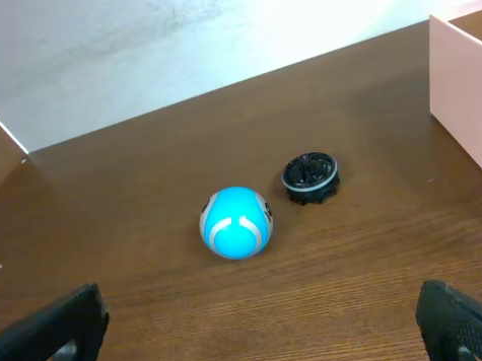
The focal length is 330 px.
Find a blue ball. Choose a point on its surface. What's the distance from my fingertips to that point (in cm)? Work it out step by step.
Where the fingertips would meet: pixel (261, 299), depth ≈ 9.5 cm
Blue ball: pixel (235, 223), depth ≈ 25.0 cm
Forward = object depth - fingertip depth = 25.0 - 9.5 = 15.5 cm
Right of the fingertips ≈ -2.1 cm
Down from the fingertips ≈ -0.3 cm
Straight-line distance = √(forward² + right² + down²) = √(15.5² + (-2.1)² + (-0.3)²) = 15.6 cm
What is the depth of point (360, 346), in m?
0.20
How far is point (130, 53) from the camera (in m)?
0.55
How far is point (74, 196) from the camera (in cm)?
47.1
